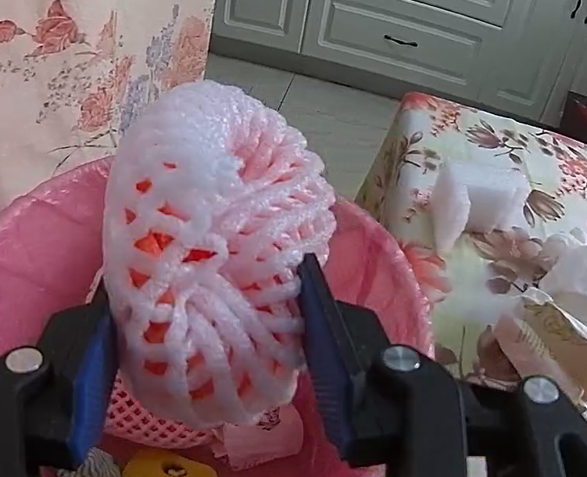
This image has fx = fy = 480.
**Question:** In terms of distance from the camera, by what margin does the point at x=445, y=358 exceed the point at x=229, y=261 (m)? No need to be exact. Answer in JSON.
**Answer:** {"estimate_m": 0.20}

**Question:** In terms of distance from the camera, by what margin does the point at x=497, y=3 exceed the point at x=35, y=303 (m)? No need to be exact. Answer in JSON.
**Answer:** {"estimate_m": 1.21}

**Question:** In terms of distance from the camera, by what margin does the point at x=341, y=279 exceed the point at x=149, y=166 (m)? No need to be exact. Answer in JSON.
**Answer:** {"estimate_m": 0.20}

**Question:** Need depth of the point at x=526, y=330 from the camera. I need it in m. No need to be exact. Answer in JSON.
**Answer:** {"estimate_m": 0.30}

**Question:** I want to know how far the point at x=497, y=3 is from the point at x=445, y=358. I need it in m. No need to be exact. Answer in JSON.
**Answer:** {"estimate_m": 1.61}

